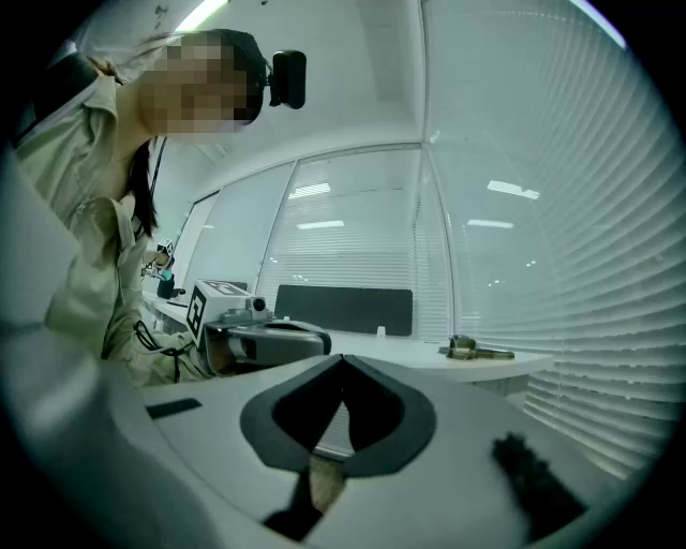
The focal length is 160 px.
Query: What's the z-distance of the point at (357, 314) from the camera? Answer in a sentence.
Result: The distance between the lens and the point at (357, 314) is 809 mm.
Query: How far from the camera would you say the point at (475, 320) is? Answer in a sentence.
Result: Measured from the camera, the point at (475, 320) is 604 mm away.
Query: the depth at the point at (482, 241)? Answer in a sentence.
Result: Seen from the camera, the point at (482, 241) lies at a depth of 629 mm.
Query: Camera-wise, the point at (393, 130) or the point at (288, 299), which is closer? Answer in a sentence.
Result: Of the point at (288, 299) and the point at (393, 130), the one nearer the lens is the point at (288, 299).
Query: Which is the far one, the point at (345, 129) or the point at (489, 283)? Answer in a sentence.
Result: Checking the point at (345, 129) against the point at (489, 283), the farther from the camera turns out to be the point at (345, 129).
